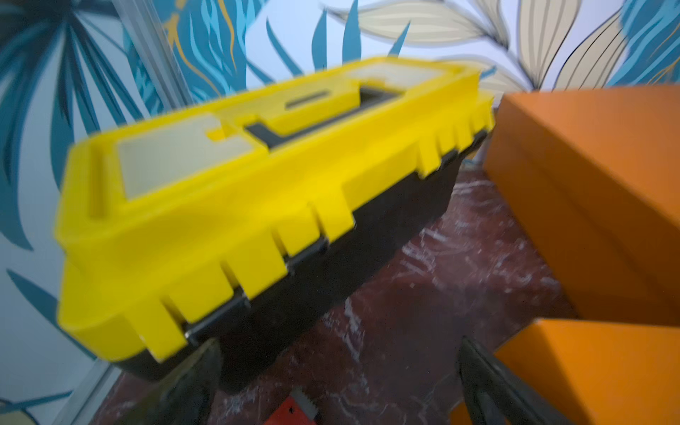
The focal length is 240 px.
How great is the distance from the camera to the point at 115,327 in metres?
0.098

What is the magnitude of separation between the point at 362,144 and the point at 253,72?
32.5 centimetres

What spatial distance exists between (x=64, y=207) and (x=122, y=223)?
4.0 cm

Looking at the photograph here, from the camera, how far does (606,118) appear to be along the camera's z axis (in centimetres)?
27.4

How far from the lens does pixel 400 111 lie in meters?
0.178

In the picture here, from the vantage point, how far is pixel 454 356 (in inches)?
8.53

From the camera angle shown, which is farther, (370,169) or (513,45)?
(513,45)

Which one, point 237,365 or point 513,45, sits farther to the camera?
point 513,45

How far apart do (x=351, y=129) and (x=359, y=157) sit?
0.062ft

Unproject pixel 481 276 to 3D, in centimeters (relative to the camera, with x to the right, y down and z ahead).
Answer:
(16.3, 7.0, 27.3)

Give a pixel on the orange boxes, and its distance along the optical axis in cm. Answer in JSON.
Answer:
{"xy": [595, 191], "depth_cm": 21.4}

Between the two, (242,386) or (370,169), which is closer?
(370,169)

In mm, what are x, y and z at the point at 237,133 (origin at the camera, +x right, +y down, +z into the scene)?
(-71, -51, 166)

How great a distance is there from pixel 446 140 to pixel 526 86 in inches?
12.20

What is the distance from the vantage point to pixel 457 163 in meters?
0.274

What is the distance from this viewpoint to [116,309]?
9.8 centimetres

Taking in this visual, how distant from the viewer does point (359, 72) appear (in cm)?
26.8

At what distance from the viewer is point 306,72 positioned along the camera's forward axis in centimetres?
38.9
